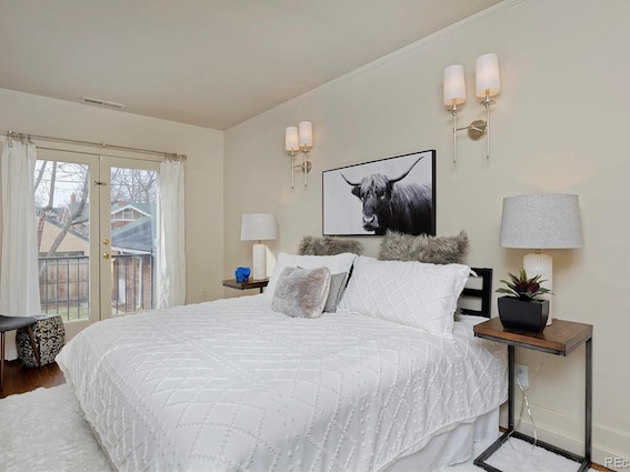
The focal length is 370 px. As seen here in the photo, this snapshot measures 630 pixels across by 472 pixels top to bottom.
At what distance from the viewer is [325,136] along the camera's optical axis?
3.45 m

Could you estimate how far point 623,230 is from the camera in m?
1.81

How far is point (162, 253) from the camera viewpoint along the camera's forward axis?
4.44m

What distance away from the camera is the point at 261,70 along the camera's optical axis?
10.3 ft

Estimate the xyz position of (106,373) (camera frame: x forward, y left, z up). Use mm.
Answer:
(1646, 915, -604)

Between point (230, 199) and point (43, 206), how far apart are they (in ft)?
6.45

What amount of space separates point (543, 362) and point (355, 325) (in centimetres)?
110

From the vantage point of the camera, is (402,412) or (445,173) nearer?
(402,412)

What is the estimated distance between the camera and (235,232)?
189 inches

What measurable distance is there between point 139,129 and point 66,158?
0.83 meters

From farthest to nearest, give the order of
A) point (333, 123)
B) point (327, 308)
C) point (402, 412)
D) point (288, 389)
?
point (333, 123)
point (327, 308)
point (402, 412)
point (288, 389)

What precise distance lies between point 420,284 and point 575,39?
5.09 feet

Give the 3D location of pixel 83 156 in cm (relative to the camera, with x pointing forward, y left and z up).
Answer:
(399, 245, 85)

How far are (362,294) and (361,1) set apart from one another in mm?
1767

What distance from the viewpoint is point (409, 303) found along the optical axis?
2035 millimetres

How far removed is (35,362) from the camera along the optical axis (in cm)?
331

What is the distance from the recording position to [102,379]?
1.67m

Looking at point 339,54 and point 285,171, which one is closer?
point 339,54

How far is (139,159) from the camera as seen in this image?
4.36m

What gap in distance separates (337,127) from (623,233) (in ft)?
7.32

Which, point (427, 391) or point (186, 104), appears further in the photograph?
point (186, 104)

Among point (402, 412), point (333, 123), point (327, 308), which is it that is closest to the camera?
point (402, 412)

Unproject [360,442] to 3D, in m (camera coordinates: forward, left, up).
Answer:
(1.36, -0.17, -0.76)
